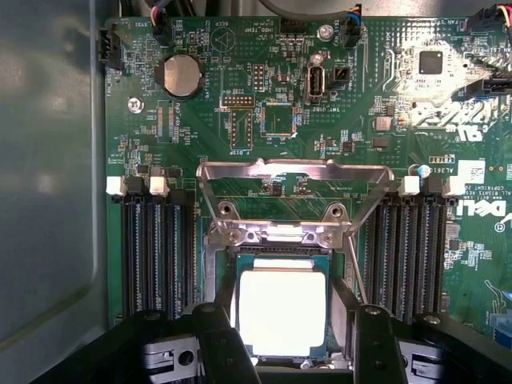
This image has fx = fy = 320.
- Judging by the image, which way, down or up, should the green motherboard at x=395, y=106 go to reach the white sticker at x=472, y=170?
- Down.
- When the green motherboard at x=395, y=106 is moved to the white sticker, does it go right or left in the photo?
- Right.
